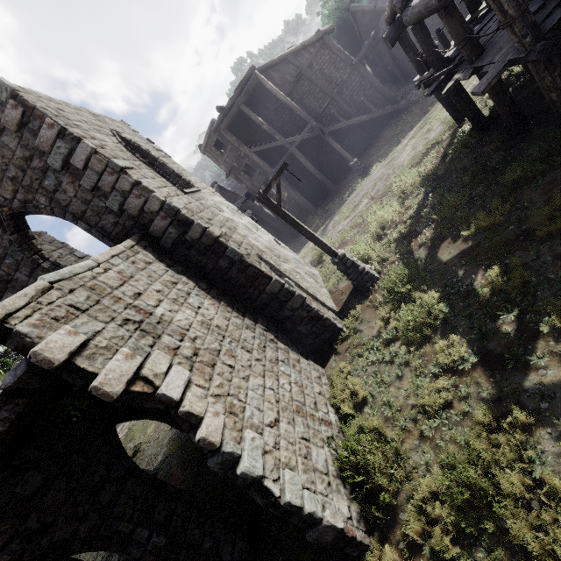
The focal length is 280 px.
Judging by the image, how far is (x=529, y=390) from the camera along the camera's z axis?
4.70m

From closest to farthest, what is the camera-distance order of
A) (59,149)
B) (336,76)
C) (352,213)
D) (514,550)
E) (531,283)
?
(514,550) → (531,283) → (59,149) → (352,213) → (336,76)

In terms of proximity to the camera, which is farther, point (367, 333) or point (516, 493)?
point (367, 333)

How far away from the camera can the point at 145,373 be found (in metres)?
4.43

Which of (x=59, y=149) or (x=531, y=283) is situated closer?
(x=531, y=283)

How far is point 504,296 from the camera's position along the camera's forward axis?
600 cm

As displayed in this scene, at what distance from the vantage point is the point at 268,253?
34.9 feet

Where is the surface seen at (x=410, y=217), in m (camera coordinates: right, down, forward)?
(5.33, -2.56, 11.48)

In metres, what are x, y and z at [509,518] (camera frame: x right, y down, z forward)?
(3.13, 3.24, 3.82)

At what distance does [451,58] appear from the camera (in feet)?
32.7

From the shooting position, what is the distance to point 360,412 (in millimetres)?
6914

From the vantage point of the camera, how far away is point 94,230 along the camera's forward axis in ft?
26.1

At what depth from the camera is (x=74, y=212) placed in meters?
7.87

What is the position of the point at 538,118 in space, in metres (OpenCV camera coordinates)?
(7.92, -4.96, 8.61)

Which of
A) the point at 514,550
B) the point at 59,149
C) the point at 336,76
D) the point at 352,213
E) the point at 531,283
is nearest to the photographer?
the point at 514,550

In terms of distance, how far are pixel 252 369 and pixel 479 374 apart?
4696 mm

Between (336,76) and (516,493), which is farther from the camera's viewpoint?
(336,76)

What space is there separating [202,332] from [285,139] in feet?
63.9

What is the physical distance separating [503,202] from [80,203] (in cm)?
1159

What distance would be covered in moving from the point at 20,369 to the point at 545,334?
836cm

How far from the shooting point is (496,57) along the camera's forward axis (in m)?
7.08

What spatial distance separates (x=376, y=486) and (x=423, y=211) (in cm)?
912

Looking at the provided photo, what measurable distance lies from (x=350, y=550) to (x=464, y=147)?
1345 cm
